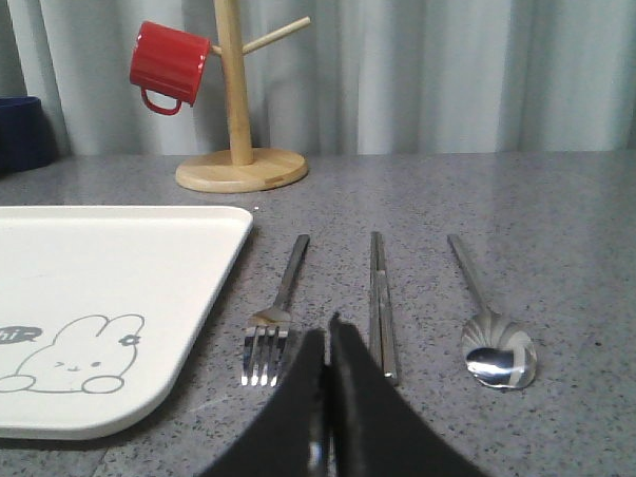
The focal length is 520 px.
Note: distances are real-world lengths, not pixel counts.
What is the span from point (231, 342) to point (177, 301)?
2.40 inches

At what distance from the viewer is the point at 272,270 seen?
37.5cm

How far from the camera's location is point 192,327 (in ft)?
0.934

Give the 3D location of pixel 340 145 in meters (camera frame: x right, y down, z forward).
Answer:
(0.029, -0.122, 0.676)

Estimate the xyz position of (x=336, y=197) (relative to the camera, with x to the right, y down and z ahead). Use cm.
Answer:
(1.9, -4.1, 51.5)

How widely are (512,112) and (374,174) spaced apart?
19.8 cm

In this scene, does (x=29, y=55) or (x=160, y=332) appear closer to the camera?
(x=160, y=332)

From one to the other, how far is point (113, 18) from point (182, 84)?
0.704 ft

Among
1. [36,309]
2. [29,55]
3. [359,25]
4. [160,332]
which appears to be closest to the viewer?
[160,332]

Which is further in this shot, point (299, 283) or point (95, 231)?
point (95, 231)

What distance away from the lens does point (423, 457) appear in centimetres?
6.8

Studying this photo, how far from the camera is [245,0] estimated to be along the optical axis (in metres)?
0.613

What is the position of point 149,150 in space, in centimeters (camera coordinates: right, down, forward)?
(-22.8, -11.9, 70.4)

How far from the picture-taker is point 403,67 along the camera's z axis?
617 millimetres

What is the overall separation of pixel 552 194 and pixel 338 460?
47.2 centimetres

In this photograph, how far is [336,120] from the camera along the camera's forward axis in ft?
2.182

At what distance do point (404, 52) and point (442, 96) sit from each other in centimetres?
7.2

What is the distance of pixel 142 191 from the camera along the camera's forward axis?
0.549m

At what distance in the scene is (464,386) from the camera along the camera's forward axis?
0.846 ft

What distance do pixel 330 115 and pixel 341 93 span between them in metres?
0.031

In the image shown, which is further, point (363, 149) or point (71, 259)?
point (363, 149)

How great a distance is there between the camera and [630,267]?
36.3 cm

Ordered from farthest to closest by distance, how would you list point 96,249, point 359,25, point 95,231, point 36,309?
point 359,25, point 95,231, point 96,249, point 36,309
